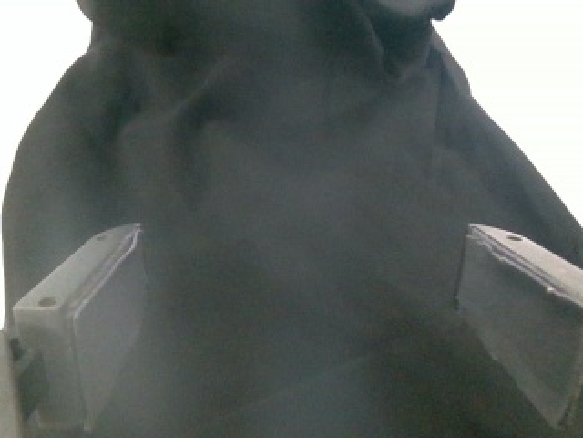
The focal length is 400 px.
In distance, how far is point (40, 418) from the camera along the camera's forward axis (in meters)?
0.07

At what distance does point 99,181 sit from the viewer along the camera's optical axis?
190mm

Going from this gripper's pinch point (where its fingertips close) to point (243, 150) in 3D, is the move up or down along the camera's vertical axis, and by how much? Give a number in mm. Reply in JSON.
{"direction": "up", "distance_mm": 41}

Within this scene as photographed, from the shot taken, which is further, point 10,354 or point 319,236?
point 319,236

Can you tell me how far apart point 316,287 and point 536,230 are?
0.310ft

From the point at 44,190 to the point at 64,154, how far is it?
0.02 metres

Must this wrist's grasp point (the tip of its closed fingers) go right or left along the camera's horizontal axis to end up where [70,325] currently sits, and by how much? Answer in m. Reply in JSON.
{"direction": "left", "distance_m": 0.038}

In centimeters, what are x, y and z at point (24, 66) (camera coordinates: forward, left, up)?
(23.2, 16.5, 9.4)

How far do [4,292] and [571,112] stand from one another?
0.25 metres

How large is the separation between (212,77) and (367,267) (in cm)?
13.0

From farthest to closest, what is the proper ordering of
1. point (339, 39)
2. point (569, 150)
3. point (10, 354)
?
point (339, 39) > point (569, 150) > point (10, 354)

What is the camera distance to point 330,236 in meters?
0.19

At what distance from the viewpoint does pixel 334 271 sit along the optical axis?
181mm

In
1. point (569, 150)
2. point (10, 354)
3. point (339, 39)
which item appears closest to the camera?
point (10, 354)

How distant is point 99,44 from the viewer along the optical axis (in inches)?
8.78

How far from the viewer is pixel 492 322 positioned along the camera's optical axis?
89 mm

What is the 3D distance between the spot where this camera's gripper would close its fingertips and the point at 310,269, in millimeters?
70

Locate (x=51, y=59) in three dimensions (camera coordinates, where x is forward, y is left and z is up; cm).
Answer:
(23.4, 14.8, 9.9)

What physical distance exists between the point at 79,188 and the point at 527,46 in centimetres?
23.5

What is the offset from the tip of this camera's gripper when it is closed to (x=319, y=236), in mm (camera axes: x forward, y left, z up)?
(74, -12, -2)

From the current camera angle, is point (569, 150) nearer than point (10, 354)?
No

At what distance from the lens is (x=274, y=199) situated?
0.627ft

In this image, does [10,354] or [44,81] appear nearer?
[10,354]

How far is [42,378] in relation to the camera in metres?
0.06

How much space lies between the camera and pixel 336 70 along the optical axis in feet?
0.72

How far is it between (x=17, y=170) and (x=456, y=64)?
227mm

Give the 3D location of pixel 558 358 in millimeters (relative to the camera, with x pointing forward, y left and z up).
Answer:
(72, -46, -24)
